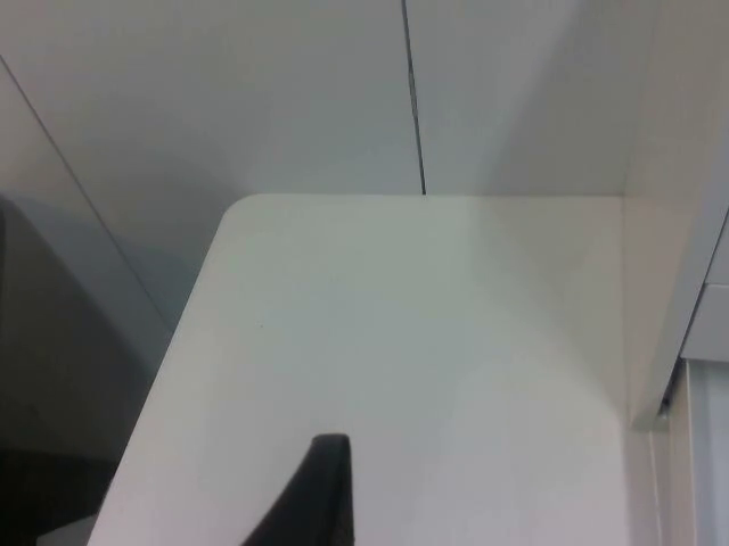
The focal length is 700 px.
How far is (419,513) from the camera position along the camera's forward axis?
515 mm

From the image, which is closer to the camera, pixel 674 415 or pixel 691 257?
pixel 691 257

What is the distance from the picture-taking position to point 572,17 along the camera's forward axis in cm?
55.4

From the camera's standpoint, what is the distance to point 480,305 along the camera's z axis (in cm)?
63.3

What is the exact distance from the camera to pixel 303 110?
0.67 m

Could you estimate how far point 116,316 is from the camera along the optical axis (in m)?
1.02

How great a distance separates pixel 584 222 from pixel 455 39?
0.22 metres

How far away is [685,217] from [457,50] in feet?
0.93

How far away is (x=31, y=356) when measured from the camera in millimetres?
1145

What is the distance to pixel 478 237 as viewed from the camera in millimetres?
689

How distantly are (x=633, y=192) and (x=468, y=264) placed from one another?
15.8cm

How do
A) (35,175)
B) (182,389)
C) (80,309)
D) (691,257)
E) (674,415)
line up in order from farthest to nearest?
(80,309), (35,175), (182,389), (674,415), (691,257)

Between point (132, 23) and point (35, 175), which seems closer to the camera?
point (132, 23)

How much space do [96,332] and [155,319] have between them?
0.390 ft

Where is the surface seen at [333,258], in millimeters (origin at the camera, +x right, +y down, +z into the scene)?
(-36, -27, 697)

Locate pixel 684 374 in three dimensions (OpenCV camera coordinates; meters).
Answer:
(0.208, 0.059, 0.465)

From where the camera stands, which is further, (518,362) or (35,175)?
(35,175)

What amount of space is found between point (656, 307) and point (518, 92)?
0.834 feet

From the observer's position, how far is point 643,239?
53.3 cm

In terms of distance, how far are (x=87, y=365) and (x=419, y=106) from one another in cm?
77.6

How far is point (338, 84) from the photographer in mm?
638

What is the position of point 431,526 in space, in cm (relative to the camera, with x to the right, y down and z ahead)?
(4.5, 17.4, 50.8)

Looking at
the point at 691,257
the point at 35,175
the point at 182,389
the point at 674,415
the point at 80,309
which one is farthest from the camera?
the point at 80,309
